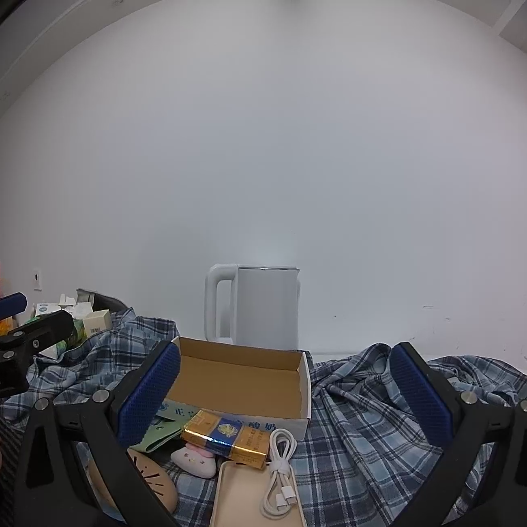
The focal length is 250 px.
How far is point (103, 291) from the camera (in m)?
0.608
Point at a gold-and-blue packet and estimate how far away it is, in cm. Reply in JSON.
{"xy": [229, 438], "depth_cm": 20.2}
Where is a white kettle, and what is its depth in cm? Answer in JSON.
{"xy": [258, 307], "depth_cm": 46.3}
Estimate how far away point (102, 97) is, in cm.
57.4
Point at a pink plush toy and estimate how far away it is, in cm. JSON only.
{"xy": [197, 456], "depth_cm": 18.2}
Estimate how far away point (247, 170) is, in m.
0.576
